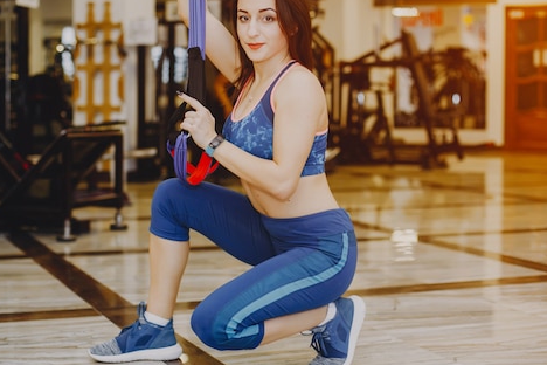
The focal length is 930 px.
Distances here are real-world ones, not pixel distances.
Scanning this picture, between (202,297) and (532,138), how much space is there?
1105cm

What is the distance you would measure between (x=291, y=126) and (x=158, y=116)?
705cm

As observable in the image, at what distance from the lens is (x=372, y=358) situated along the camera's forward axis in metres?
2.76

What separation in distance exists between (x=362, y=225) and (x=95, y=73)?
11.5ft

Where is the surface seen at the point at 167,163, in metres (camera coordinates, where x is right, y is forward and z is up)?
(-0.92, 8.14, 0.17)

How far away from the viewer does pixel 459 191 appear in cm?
798

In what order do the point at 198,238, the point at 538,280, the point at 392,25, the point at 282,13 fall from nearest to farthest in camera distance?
the point at 282,13
the point at 538,280
the point at 198,238
the point at 392,25

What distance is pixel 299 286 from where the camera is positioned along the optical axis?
2359 millimetres

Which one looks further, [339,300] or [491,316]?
[491,316]

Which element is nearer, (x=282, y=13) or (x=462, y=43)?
(x=282, y=13)

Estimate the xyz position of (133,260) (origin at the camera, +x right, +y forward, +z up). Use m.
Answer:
(-0.67, 4.49, -0.37)

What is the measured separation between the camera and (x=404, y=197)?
7.51 metres

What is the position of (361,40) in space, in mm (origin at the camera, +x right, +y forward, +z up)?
(1344, 14201, 2163)

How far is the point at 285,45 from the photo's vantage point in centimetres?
245

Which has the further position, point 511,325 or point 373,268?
point 373,268

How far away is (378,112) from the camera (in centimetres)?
1117

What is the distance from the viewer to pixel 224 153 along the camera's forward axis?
2.26 meters

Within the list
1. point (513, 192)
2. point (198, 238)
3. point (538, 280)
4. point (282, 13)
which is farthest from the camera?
point (513, 192)

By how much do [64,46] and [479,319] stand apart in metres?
6.18

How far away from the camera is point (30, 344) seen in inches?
113

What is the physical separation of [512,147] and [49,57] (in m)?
7.40

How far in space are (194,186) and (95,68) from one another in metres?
5.86

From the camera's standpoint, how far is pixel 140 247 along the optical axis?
490cm
